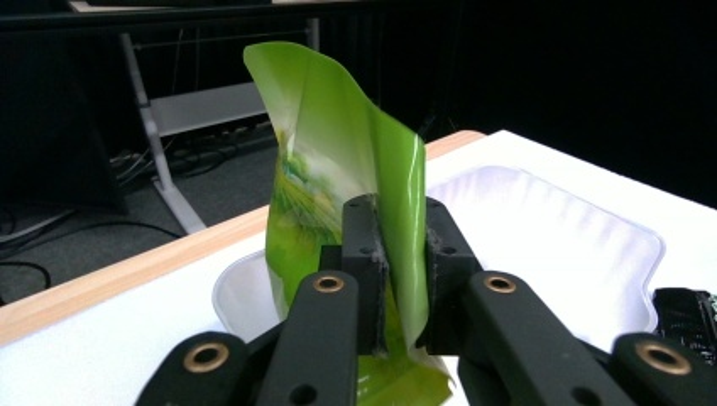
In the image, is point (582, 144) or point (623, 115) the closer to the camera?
point (623, 115)

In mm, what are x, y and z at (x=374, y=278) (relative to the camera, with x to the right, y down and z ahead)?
(3, 16, 80)

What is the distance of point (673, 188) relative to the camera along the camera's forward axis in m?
1.089

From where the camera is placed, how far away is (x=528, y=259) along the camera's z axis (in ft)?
0.950

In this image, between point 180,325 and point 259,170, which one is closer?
point 180,325

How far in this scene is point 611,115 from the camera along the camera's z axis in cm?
114.9

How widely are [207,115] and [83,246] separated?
0.670 m

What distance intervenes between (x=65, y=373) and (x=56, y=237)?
1422 millimetres

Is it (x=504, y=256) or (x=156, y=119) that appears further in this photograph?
(x=156, y=119)

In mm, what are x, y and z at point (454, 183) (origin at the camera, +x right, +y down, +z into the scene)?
(69, -14, 267)

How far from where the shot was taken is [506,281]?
7.2 cm

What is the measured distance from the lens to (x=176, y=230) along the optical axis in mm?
1370

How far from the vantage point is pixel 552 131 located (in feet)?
4.291

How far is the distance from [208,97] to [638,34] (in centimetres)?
149.3

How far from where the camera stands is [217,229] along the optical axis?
0.375 meters

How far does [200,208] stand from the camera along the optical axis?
1.481 meters

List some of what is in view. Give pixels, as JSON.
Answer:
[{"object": "green pouch", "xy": [398, 178]}]

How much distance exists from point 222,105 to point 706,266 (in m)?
1.596
